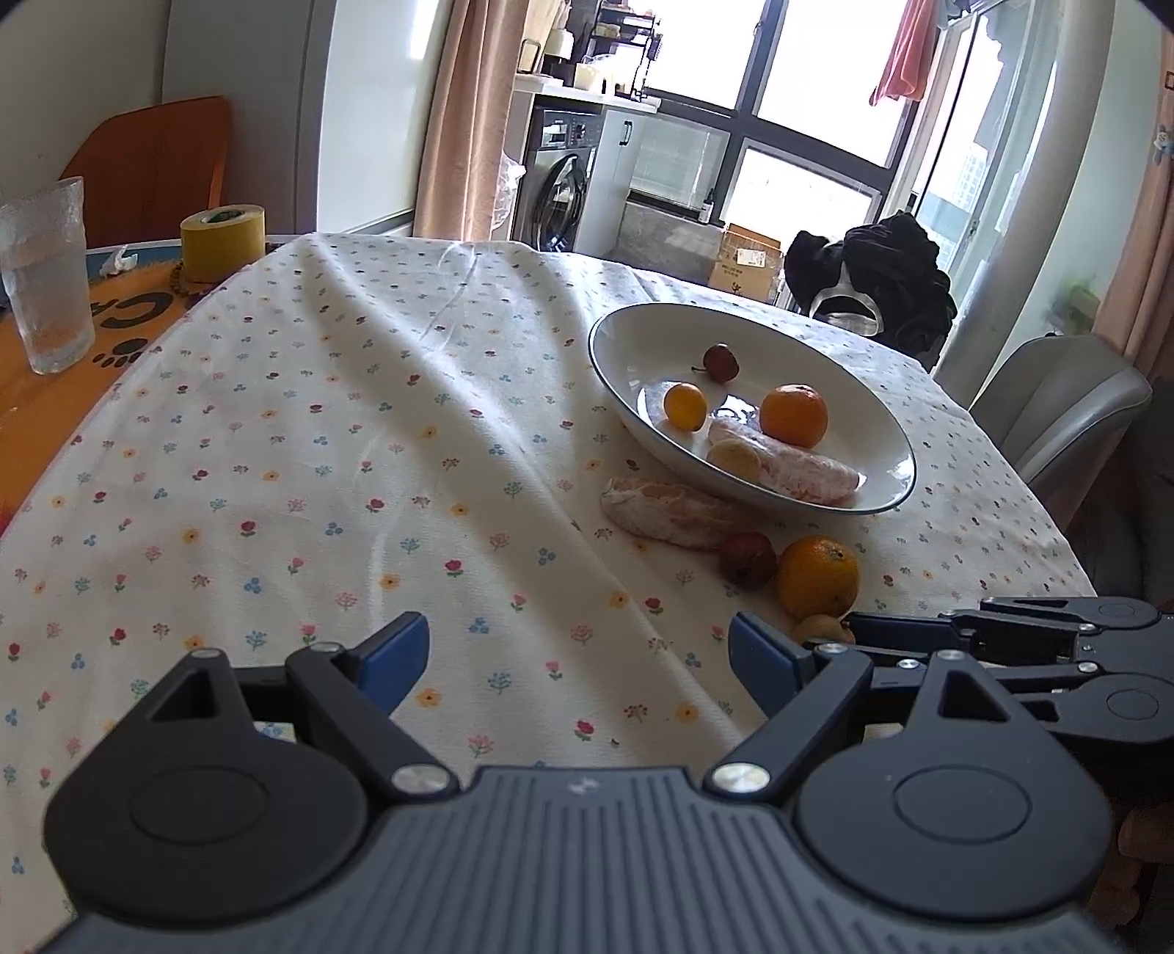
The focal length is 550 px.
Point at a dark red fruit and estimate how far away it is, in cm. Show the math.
Location: (748, 561)
Opposite edges: (747, 532), (747, 589)
Size in pixels = 589 − 532 = 57 px
True size ≈ 2.5 cm
Distance from the camera = focal length × true size ÷ size in pixels = 550 × 2.5 ÷ 57 = 24.1 cm
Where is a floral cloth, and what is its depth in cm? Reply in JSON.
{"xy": [376, 428], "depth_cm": 25.5}
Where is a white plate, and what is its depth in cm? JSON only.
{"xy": [646, 349], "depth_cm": 33.7}
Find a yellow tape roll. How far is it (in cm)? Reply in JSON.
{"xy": [221, 240], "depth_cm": 34.1}
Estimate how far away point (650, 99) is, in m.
2.224
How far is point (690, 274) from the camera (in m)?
2.669
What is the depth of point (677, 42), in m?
2.033
